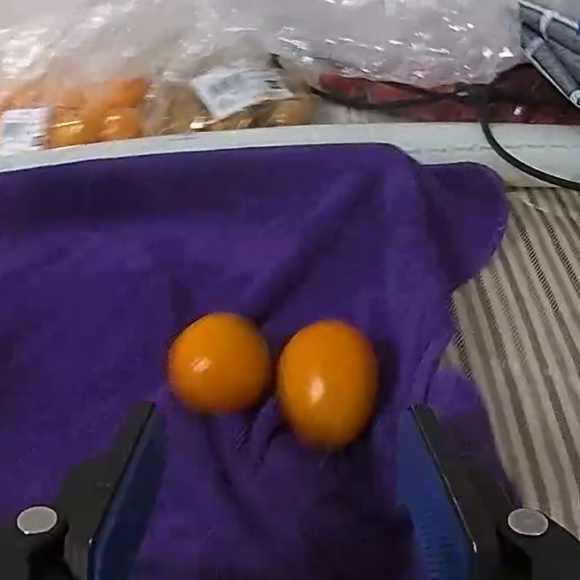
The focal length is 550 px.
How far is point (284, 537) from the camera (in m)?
0.151
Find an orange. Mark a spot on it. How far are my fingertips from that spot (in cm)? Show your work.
Where the fingertips would meet: at (283, 426), depth ≈ 12.9 cm
Orange: at (217, 363), depth ≈ 17.7 cm
Ahead = object depth - fingertip depth = 17.7 - 12.9 = 4.8 cm
Right of the fingertips ≈ -2.1 cm
Down from the fingertips ≈ -0.8 cm
Total distance = √(ahead² + right² + down²) = √(4.8² + (-2.1)² + (-0.8)²) = 5.3 cm
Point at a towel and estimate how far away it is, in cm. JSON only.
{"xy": [35, 295], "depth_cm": 25.0}
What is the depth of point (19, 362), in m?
0.219
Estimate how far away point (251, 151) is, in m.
0.262
